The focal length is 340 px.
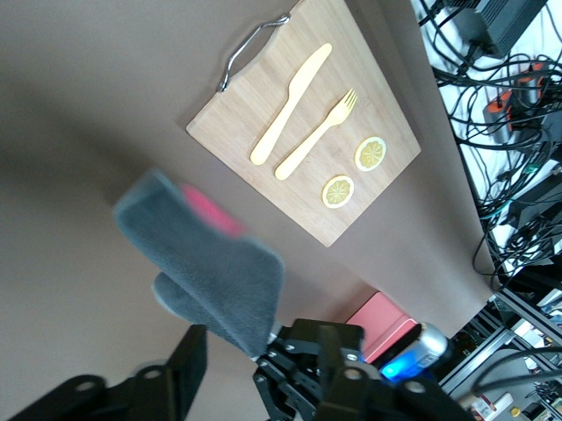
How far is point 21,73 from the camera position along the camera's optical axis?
30.9 cm

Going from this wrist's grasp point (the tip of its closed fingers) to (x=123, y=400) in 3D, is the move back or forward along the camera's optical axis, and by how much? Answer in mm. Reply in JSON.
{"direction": "back", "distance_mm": 57}

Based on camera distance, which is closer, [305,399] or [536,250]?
[305,399]

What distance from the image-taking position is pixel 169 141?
1.313ft

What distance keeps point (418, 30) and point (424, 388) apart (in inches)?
19.96

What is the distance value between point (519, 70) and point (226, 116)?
1.806 feet

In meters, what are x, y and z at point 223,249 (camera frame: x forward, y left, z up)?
(0.358, 0.063, -0.037)

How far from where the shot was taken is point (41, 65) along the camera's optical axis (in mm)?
312

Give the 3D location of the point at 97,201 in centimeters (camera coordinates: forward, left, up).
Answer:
(39.9, 21.9, 1.5)

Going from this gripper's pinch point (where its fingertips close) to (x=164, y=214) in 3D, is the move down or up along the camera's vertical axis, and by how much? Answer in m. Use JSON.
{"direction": "up", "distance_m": 0.062}

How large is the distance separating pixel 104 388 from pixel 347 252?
1.927 ft

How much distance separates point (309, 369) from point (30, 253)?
346 mm

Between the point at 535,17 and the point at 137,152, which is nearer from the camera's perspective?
the point at 137,152

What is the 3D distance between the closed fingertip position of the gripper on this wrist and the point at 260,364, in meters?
0.207

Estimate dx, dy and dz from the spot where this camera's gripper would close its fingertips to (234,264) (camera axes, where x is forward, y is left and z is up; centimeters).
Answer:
(18.5, 4.0, 1.1)

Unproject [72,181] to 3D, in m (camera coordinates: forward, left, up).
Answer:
(0.376, 0.235, 0.036)

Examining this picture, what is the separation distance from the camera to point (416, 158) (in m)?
0.611

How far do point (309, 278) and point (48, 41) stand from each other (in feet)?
1.698

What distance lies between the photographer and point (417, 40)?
48.3cm

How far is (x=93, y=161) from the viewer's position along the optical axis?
375 millimetres

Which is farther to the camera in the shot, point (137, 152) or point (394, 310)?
point (394, 310)

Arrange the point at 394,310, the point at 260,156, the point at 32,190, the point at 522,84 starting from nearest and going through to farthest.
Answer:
the point at 32,190, the point at 260,156, the point at 522,84, the point at 394,310

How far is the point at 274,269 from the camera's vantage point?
35.1 cm

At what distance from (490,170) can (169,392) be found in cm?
81.6

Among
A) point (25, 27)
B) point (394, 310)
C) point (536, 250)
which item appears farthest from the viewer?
point (536, 250)

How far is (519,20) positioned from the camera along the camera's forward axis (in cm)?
50.0

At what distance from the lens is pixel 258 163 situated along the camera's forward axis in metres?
0.460
